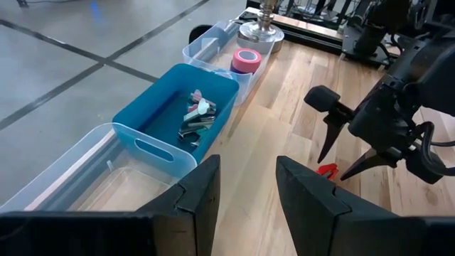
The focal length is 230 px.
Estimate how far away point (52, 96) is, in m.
1.674
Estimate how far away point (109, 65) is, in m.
2.016
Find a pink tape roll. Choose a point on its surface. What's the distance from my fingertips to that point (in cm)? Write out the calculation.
Where the fingertips would meet: at (250, 170), depth ≈ 11.0 cm
Pink tape roll: at (247, 59), depth ≈ 49.8 cm
Forward = object depth - fingertip depth = 49.8 - 11.0 = 38.8 cm
Right of the fingertips ≈ 2.8 cm
Down from the fingertips ≈ -17.3 cm
Total distance = sqrt(forward^2 + right^2 + down^2) = sqrt(38.8^2 + 2.8^2 + (-17.3)^2) = 42.6 cm
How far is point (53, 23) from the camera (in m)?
2.420
